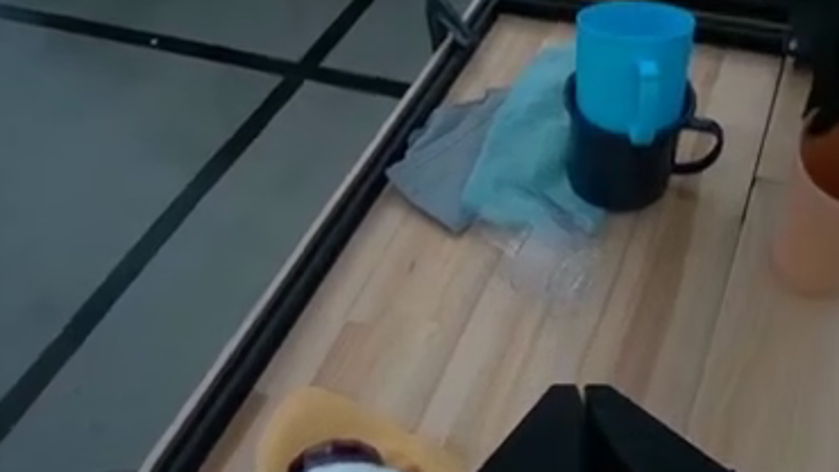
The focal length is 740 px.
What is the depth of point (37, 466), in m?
1.494
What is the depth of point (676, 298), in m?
0.563
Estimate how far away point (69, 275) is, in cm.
181.0
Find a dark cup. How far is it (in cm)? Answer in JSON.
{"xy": [620, 171], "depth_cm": 57.6}
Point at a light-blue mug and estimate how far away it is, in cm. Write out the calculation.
Pixel: (636, 32)
Endpoints: (620, 132), (639, 0)
Size in pixels = √((639 - 620)² + (132 - 0)²) = 133 px
Real size ≈ 9.9 cm
Distance = focal length × real size / size in pixels = 740 × 9.9 / 133 = 55.1 cm
